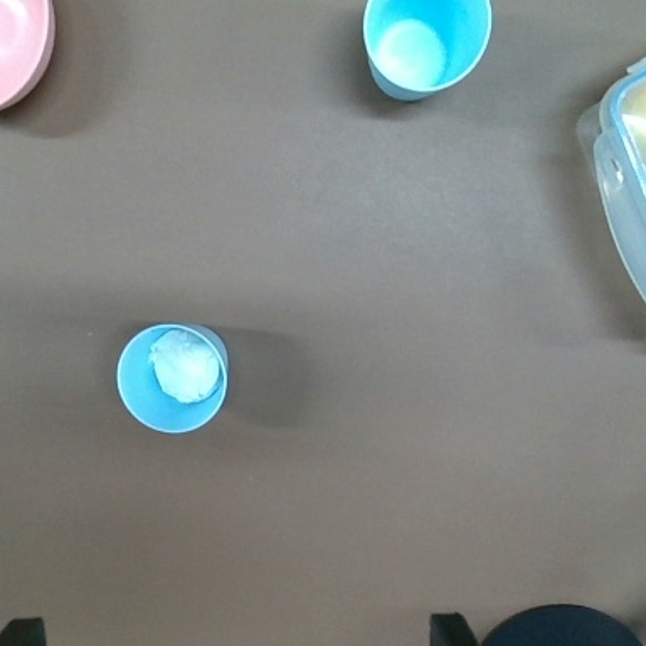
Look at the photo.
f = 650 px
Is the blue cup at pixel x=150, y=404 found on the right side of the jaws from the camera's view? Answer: No
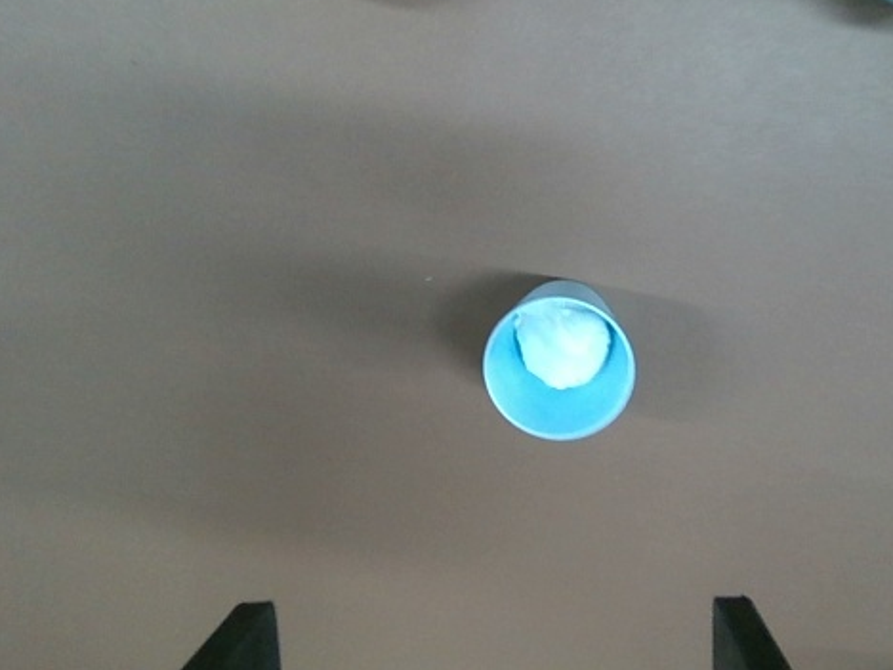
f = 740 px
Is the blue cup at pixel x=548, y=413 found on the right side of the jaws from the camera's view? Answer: Yes
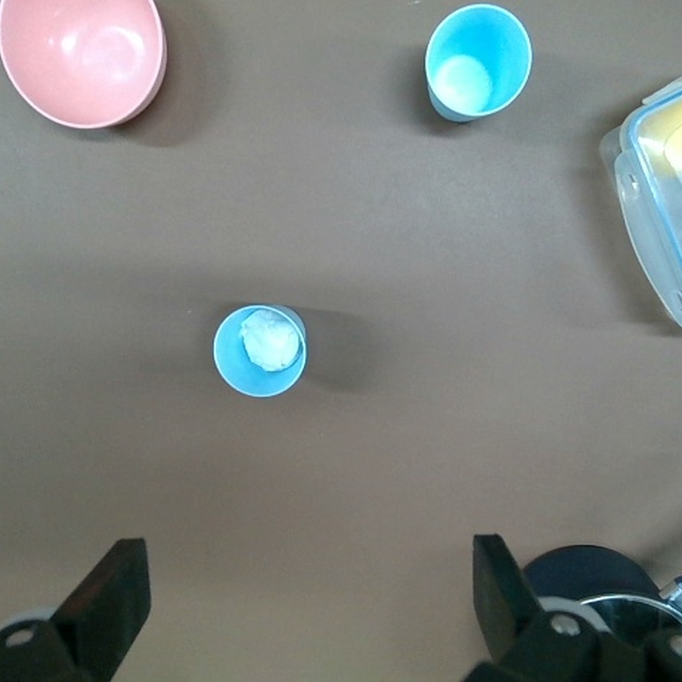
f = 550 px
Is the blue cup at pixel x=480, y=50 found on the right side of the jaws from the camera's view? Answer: Yes
